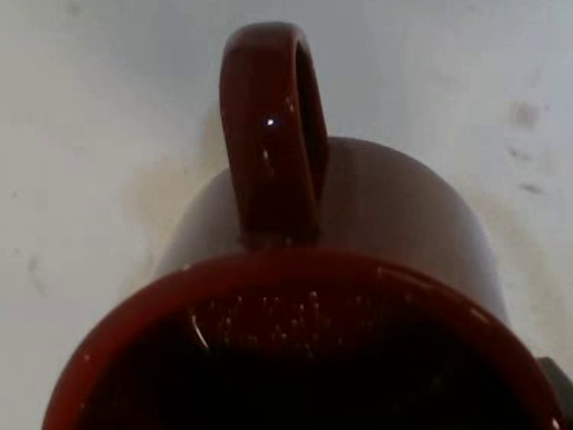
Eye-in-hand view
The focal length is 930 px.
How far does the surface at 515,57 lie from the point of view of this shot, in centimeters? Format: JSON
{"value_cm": 34.3}
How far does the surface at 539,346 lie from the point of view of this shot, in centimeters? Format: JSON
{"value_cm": 34.8}
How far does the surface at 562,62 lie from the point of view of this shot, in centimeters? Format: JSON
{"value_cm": 34.0}
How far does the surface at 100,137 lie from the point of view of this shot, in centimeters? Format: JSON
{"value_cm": 37.2}
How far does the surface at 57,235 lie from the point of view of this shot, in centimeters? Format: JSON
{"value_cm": 37.8}
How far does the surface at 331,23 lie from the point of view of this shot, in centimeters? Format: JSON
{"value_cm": 35.3}
